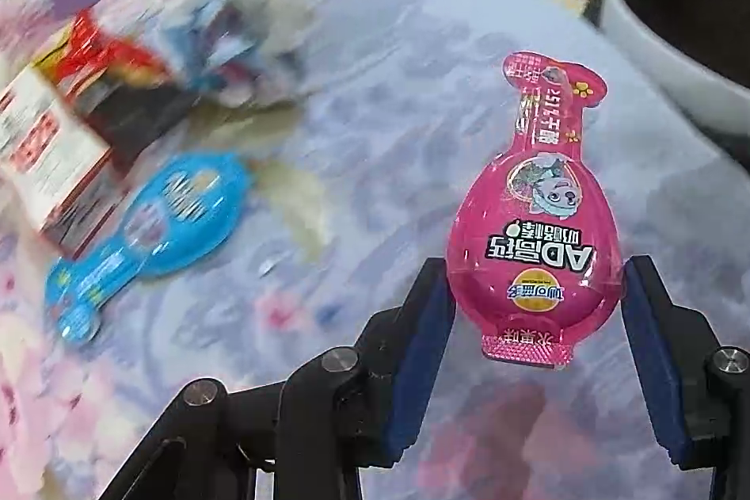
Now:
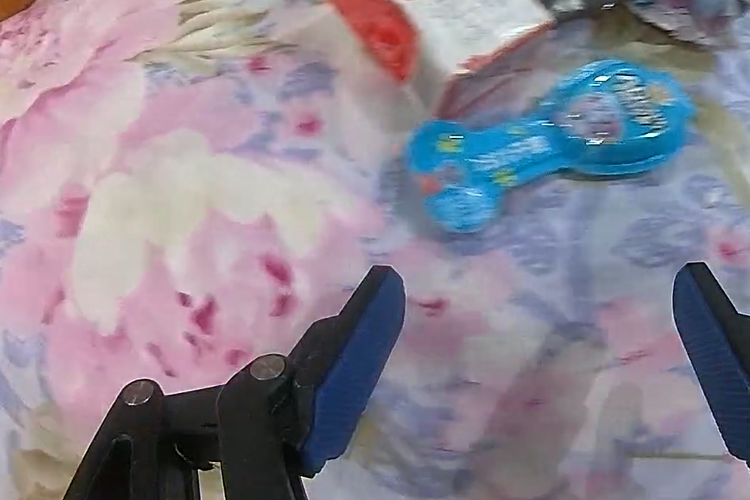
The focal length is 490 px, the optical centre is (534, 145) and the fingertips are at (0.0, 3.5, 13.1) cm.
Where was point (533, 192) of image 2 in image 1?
[120, 300]
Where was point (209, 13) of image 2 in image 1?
out of view
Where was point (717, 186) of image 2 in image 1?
[280, 250]
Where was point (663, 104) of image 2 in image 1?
[205, 190]
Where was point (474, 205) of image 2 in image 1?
[79, 322]
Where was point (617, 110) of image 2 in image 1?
[163, 212]
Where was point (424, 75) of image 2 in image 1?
[39, 231]
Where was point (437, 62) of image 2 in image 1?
[33, 222]
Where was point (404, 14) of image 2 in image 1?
[17, 190]
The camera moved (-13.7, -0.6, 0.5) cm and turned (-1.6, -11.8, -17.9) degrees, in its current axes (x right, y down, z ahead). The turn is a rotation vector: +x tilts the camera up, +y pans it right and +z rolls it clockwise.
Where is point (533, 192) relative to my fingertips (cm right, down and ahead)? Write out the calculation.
Same point in image 1: (120, 300)
Lens distortion: too large to triangulate
Depth by eye: about 15.6 cm
Right of the camera = (x - centre x) * depth / focal length = (533 - 534) * 15.6 / 490 = 0.0 cm
Down from the camera = (y - centre y) * depth / focal length = (192 - 145) * 15.6 / 490 = 1.5 cm
Offset = (right, down, depth) - fingertips = (0.0, 1.5, 15.6) - (0.0, 3.5, 13.1) = (0.0, -2.0, 2.5) cm
Would the fingertips close on that exact spot? no
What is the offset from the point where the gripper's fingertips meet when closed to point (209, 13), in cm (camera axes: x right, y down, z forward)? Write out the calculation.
Same point in image 1: out of view, so can't triangulate
Depth by eye: about 17.9 cm
Right of the camera: about -14.6 cm
Down from the camera: about -5.9 cm
Offset = (right, down, depth) - fingertips = (-14.6, -5.9, 17.9) - (0.0, 3.5, 13.1) = (-14.6, -9.4, 4.8) cm
Would the fingertips close on that exact spot? no
